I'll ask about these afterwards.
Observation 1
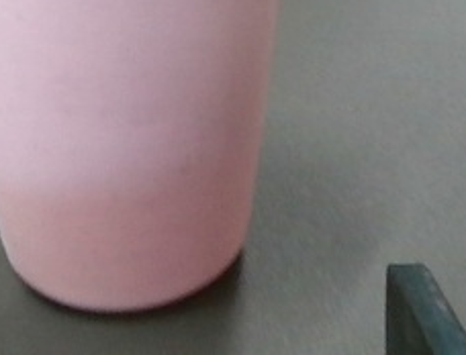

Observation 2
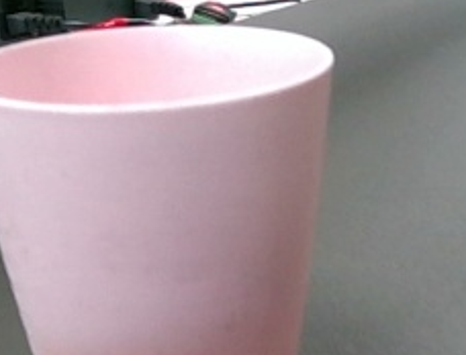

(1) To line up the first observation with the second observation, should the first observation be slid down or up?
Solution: down
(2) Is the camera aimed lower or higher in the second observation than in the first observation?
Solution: higher
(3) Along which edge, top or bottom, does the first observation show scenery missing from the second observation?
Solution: bottom
